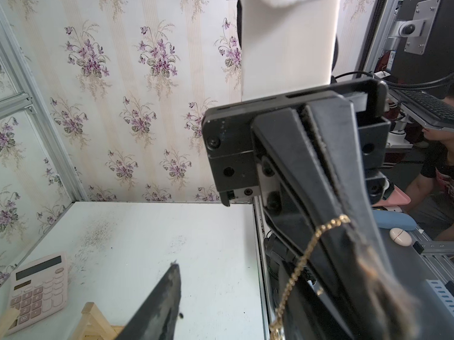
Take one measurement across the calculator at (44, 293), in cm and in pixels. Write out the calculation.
Physical size ~ 13.8 cm
Edge pixels: (10, 292), (67, 294)
Size in pixels = sqrt((67 - 10)**2 + (294 - 292)**2) = 57 px
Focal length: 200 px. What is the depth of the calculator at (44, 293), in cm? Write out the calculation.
Depth = focal length * physical size / size in pixels = 200 * 13.8 / 57 = 48.4 cm
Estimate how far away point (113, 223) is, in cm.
71.8
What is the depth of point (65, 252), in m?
0.58
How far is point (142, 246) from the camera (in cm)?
64.7
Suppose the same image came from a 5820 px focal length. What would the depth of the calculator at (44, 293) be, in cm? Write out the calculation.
Depth = focal length * physical size / size in pixels = 5820 * 13.8 / 57 = 1409.1 cm
